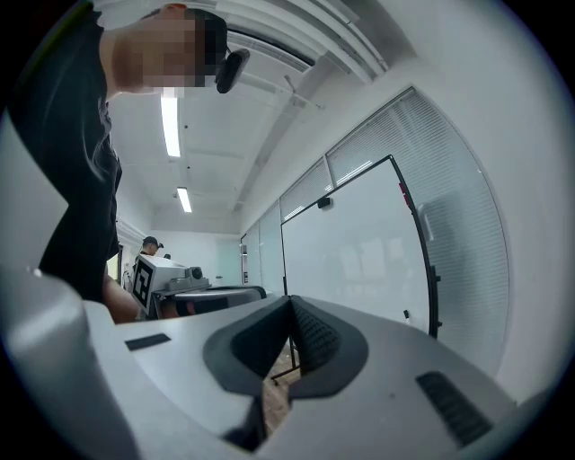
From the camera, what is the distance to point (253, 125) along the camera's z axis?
80.12 inches

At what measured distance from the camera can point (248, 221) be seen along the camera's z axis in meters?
4.029

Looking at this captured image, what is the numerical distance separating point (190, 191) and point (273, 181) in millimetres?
2779

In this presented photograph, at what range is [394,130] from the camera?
30.11 inches

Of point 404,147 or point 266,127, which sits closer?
point 404,147

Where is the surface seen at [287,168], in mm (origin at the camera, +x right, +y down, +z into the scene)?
(-23, -1023, 2161)

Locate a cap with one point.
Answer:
[151, 243]

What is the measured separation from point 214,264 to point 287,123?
454.6 cm

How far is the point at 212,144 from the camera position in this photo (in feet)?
7.292

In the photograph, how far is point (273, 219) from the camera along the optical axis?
256.6 centimetres

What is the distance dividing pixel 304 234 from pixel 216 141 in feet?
8.342

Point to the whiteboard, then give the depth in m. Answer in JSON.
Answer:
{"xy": [359, 257], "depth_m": 0.734}

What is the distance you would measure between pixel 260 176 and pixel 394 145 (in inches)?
120.44

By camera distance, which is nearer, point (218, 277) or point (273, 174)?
point (273, 174)

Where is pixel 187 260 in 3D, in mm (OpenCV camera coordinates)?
(-3394, 1035, 3887)

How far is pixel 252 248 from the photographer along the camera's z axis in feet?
11.933

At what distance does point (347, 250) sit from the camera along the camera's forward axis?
2.668ft

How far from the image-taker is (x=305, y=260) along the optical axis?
1.160 metres

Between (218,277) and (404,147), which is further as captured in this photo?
(218,277)
